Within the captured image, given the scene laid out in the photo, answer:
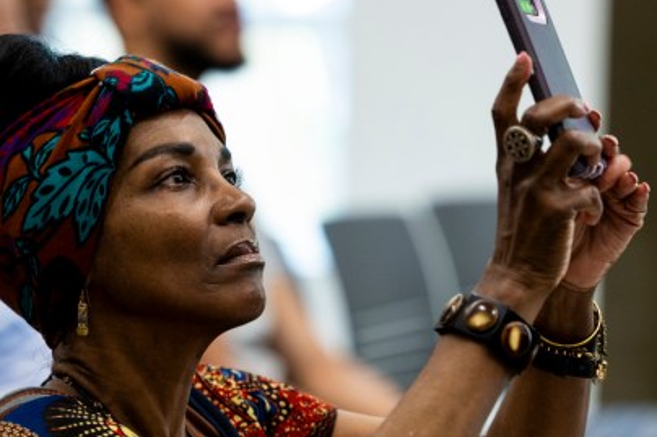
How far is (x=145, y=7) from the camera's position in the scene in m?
6.83

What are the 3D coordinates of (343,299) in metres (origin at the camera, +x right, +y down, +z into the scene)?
(0.03, 0.18, 7.88)

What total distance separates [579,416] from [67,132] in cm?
60

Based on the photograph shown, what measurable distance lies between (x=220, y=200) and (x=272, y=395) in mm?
481

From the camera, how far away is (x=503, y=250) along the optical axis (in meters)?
2.86

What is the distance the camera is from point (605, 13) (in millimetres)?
11466

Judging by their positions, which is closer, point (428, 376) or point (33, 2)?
point (428, 376)

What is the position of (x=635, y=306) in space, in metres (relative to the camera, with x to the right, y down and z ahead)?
(1.01, 0.29, 11.52)

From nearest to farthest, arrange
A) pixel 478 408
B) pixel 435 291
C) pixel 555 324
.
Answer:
pixel 478 408 < pixel 555 324 < pixel 435 291

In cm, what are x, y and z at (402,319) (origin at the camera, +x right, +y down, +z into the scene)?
(17, 23, 818)

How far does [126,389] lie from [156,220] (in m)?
0.18

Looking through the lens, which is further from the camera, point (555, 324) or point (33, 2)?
point (33, 2)

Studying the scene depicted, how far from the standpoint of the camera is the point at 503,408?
3.41 metres

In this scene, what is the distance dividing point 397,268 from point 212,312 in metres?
5.20

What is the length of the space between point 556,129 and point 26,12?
15.5 feet

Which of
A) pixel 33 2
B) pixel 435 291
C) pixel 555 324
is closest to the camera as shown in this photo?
pixel 555 324

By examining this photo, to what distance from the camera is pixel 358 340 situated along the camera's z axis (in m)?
7.82

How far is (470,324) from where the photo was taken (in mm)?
2781

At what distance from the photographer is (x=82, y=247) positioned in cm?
309

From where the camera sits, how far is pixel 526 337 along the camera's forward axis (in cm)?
278

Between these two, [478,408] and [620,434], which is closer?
[478,408]

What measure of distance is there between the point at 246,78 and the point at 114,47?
1523 millimetres

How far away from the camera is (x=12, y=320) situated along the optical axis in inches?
206
